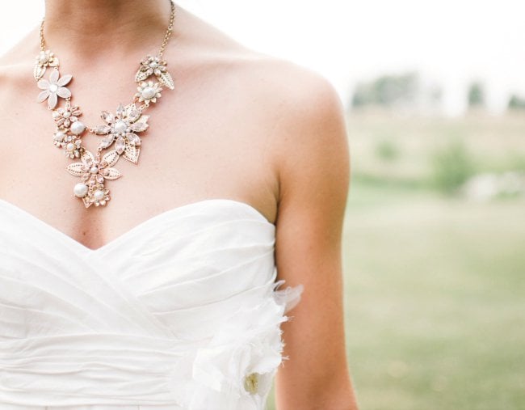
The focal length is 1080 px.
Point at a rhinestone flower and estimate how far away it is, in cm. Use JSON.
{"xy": [123, 130], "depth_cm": 82.9}
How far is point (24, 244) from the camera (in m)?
0.796
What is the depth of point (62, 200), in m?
0.814
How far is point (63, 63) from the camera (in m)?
0.871
